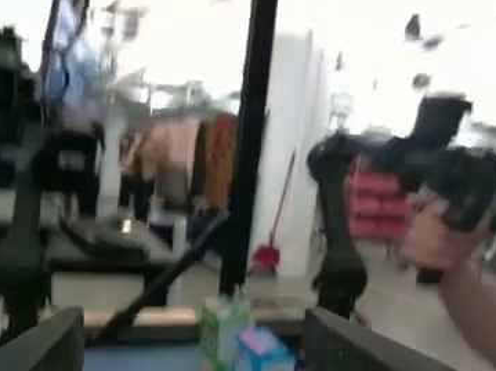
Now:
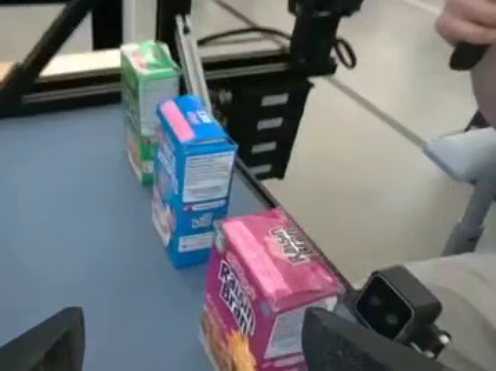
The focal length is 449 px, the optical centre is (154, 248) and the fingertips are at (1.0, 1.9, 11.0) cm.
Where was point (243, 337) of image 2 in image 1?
out of view
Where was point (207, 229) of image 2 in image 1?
out of view
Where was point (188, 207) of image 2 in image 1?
out of view
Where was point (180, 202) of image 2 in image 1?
out of view
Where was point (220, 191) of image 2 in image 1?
out of view
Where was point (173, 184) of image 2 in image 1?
out of view
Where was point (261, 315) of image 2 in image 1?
out of view
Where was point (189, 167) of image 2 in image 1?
[264, 370]
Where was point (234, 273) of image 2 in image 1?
out of view
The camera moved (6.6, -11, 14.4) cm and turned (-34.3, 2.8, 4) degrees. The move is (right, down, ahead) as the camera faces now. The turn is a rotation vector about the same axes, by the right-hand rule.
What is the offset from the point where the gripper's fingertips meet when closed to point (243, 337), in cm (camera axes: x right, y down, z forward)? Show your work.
In image 1: out of view, so can't triangulate
Estimated depth ≈ 26.2 cm
Right of the camera = (x − centre x) × depth / focal length = (243 − 154) × 26.2 / 449 = 5.2 cm
Down from the camera = (y − centre y) × depth / focal length = (337 − 248) × 26.2 / 449 = 5.2 cm
Offset = (right, down, depth) − fingertips = (5.2, 5.2, 26.2) − (1.0, 1.9, 11.0) = (4.2, 3.3, 15.2) cm
Between the fingers? no
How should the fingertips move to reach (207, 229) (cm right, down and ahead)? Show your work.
In image 1: out of view, so can't triangulate
Estimated depth ≈ 37.4 cm
Right of the camera = (x − centre x) × depth / focal length = (207 − 154) × 37.4 / 449 = 4.4 cm
Down from the camera = (y − centre y) × depth / focal length = (229 − 248) × 37.4 / 449 = -1.6 cm
Offset = (right, down, depth) − fingertips = (4.4, -1.6, 37.4) − (1.0, 1.9, 11.0) = (3.4, -3.5, 26.4) cm
Between the fingers? no
